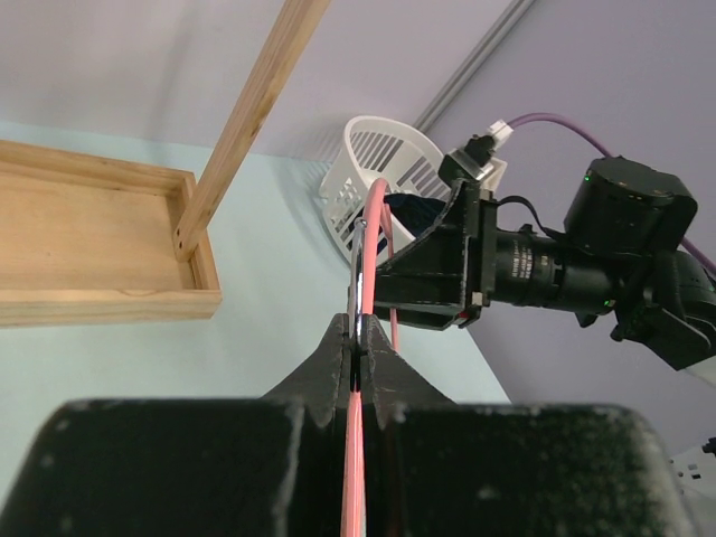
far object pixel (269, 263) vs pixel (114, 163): pixel (269, 263)
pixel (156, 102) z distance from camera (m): 0.687
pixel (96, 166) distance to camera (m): 0.598
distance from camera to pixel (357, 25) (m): 0.737
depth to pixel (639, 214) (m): 0.283
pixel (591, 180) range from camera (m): 0.293
